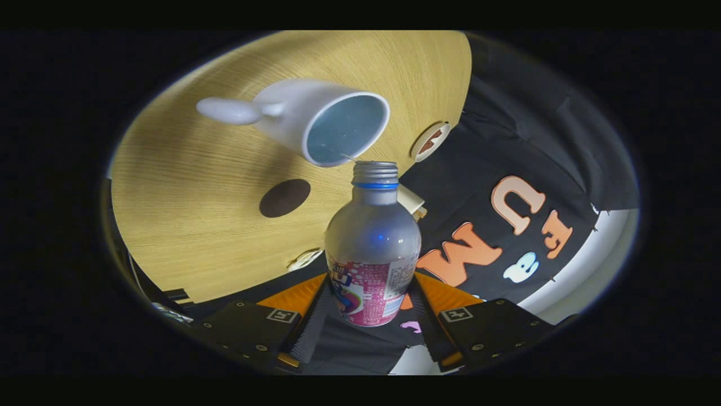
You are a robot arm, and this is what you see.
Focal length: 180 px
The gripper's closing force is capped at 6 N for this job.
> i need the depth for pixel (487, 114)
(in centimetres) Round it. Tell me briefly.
Measured from the camera, pixel (487, 114) is 67cm away.
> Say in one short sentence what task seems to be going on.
Liquid seems to be being poured from a white cup into a silver bottle.
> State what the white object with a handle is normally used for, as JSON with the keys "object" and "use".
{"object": "cup", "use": "holding drinks"}
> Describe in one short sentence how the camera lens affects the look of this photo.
The wide fisheye view looks curved, with black borders around it.
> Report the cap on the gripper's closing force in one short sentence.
The closing force is capped at 6 N.
